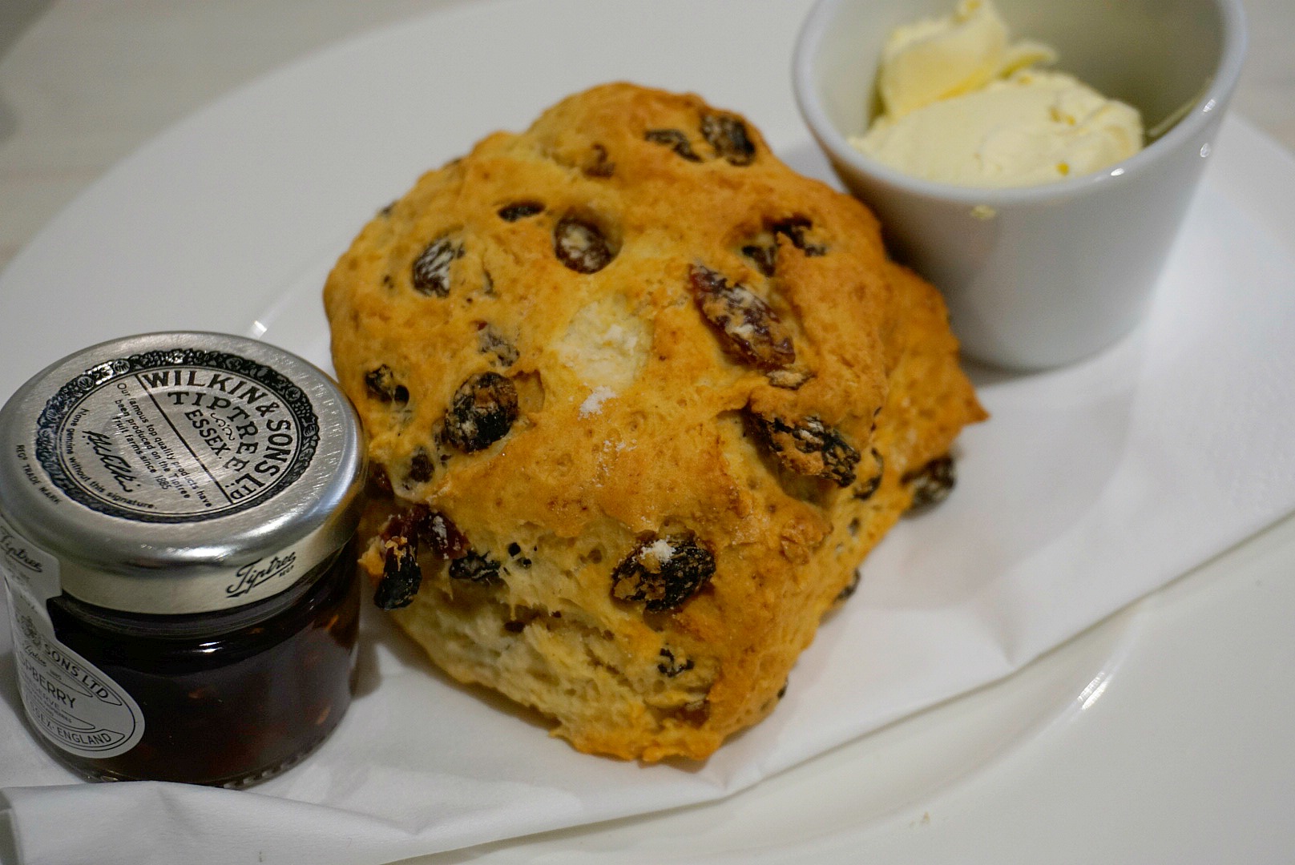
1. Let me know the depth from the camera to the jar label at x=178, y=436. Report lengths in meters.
Close to 0.211 m.
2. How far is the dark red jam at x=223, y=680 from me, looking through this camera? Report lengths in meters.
The depth is 0.210 m.
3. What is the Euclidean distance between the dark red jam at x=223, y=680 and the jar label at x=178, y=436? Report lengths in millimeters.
Roughly 29 mm in a straight line.
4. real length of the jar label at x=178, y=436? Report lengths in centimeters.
I'd guess 3.3 cm.
